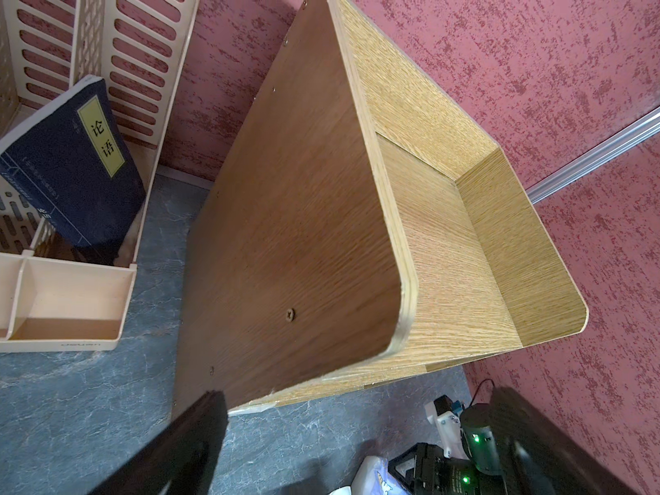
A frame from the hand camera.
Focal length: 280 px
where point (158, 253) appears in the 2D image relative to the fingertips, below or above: Above.
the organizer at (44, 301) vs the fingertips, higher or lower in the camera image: Higher.
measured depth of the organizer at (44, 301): 31 centimetres.
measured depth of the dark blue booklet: 28 centimetres.
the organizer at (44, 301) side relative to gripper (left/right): Left.
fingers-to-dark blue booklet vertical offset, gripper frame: Up 3 centimetres.
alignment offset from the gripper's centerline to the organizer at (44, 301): Left 36 centimetres; down 11 centimetres.
